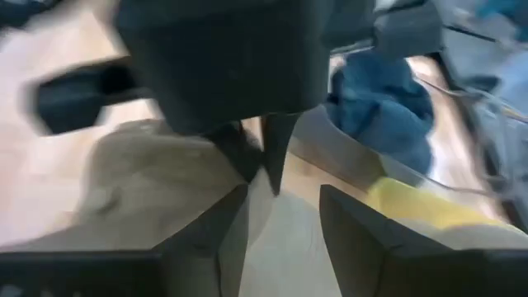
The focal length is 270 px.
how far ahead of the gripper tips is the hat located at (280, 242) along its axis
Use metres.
0.142
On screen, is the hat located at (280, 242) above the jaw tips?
no
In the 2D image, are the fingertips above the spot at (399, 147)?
no
